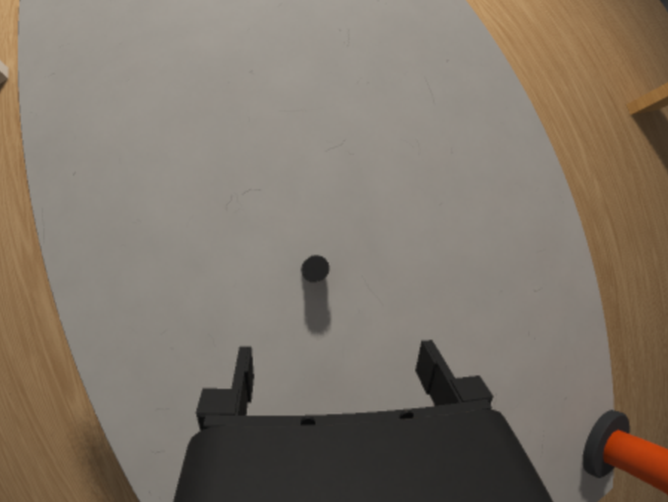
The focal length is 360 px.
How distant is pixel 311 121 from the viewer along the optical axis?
12.12 inches

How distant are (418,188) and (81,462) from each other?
108.6cm

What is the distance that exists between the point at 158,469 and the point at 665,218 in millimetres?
2200

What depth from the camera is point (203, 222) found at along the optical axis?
27.8 centimetres

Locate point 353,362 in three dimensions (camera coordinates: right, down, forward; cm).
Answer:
(1.7, 9.2, 28.8)

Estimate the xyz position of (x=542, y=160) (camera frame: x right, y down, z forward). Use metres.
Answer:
(0.241, -0.107, 0.360)

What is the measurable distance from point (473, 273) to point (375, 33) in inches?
10.40

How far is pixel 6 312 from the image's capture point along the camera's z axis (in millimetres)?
713

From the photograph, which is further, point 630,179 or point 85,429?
point 630,179

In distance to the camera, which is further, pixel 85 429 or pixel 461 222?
pixel 85 429

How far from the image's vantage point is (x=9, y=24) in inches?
31.65

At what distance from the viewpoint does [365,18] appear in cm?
33.8

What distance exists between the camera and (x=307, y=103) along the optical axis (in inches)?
12.19

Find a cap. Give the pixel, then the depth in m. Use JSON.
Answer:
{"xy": [314, 268], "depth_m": 0.272}

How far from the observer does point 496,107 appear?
13.97 inches

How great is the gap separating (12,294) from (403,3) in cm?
114.2

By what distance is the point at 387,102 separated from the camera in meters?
0.326
